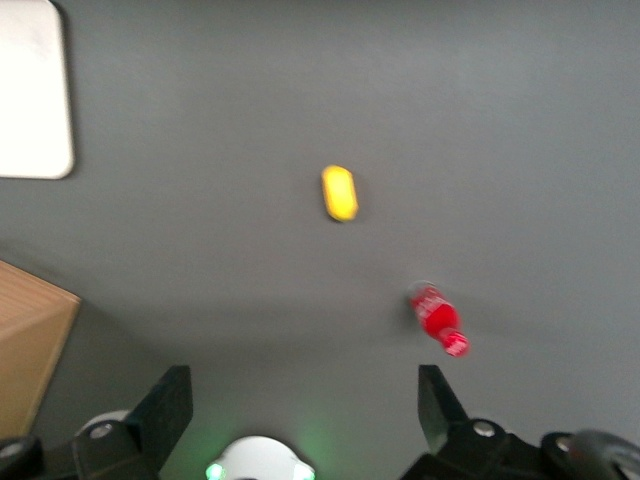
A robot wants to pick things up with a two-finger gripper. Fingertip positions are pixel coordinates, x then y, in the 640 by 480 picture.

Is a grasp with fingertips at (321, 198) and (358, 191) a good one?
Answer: Yes

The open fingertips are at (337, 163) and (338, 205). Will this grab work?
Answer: No

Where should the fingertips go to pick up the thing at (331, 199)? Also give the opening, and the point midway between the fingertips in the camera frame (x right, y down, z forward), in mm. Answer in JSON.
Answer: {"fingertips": [[319, 196], [359, 189]], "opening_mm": 61, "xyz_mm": [22, -73, 592]}

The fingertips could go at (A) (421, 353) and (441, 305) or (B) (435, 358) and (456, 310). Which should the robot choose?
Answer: B

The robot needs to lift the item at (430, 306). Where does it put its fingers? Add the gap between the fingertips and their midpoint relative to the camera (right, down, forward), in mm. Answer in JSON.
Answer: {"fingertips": [[427, 341], [461, 320]], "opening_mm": 50, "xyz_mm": [149, 113, 479]}

